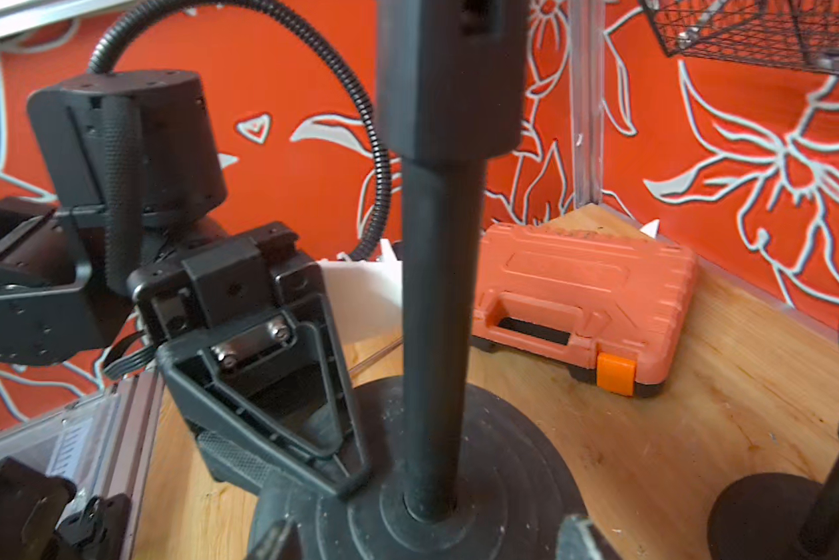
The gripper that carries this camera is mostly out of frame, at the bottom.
**Question:** From the fingertips, how would one move along the gripper's axes to arrive at the pole at 440,314?
A) right: 0.00 meters, then down: 0.04 meters, then forward: 0.02 meters
B) right: 0.00 meters, then up: 0.04 meters, then forward: 0.02 meters
**Answer:** B)

